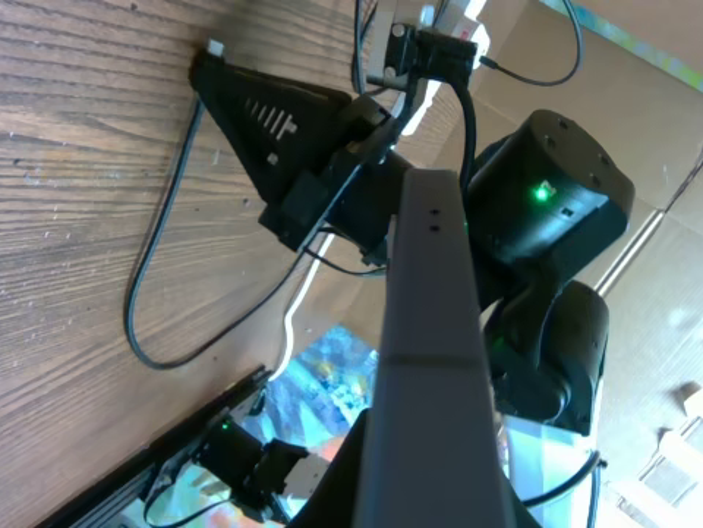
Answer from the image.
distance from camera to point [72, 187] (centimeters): 24.9
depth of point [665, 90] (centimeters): 84.1
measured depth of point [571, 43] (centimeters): 88.7
